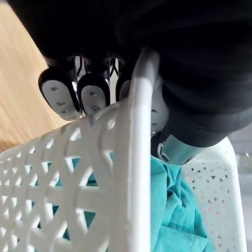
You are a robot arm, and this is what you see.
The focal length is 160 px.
Would pixel (66, 209) be farther from the viewpoint than pixel (79, 90)?
Answer:
No.
If you measured straight from pixel (226, 17) to pixel (241, 106) with a ruler, what would you get, in m?
Answer:
0.033 meters.
I want to know how far pixel (241, 106) is from the camera. (Unit: m)
Answer:
0.059 meters.
